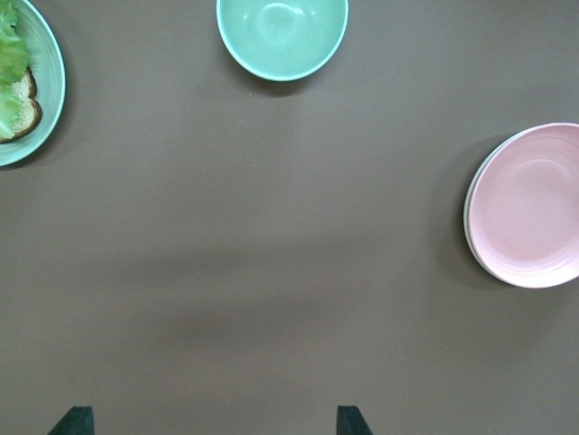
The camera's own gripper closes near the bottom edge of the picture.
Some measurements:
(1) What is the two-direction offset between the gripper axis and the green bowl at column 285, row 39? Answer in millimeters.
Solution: The sideways and vertical offset from the gripper's axis to the green bowl at column 285, row 39 is 58 millimeters to the right and 282 millimeters up.
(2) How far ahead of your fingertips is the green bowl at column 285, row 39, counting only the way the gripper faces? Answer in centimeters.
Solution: Roughly 32.0 centimeters.
